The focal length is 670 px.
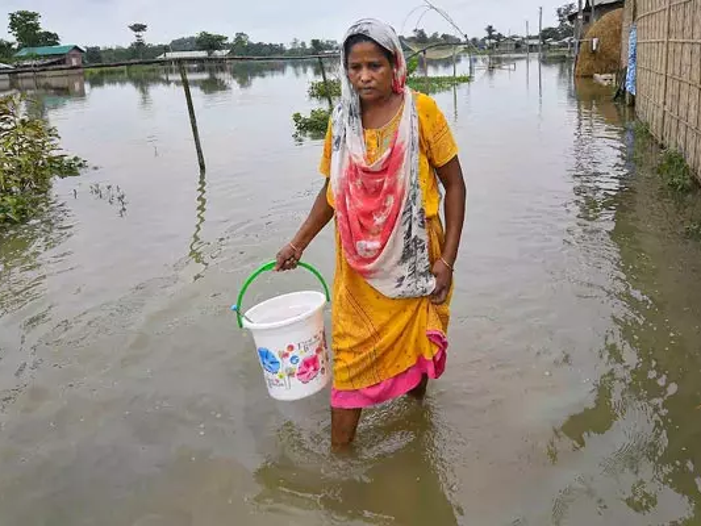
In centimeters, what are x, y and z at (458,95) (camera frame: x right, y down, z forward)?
(320, -496, 1978)

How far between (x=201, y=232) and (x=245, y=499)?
4.10m

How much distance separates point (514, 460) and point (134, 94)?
90.4 ft

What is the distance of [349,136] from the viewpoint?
94.7 inches

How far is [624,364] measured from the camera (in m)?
3.33

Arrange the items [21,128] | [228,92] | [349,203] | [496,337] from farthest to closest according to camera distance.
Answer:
[228,92] → [21,128] → [496,337] → [349,203]

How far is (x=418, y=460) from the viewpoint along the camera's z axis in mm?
2752

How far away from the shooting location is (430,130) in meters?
2.39

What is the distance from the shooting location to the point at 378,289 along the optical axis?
2.52 m

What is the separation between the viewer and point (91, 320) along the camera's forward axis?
4.43 metres

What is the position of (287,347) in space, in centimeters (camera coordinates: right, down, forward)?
(-24, 33, 263)

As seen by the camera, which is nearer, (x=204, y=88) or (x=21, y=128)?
(x=21, y=128)

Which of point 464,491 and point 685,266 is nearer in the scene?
point 464,491

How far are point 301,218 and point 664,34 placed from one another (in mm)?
5555

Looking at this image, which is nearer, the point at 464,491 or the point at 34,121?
the point at 464,491

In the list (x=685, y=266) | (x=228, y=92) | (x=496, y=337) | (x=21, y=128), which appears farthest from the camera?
(x=228, y=92)

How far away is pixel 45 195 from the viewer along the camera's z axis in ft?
27.0

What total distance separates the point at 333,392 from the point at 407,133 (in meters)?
1.05

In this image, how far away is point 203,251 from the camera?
228 inches

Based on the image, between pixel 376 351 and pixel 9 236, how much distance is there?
517 centimetres

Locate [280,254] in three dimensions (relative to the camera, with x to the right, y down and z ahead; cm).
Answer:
(-28, -3, 272)

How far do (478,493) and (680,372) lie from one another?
4.41 ft

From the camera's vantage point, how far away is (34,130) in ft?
26.8
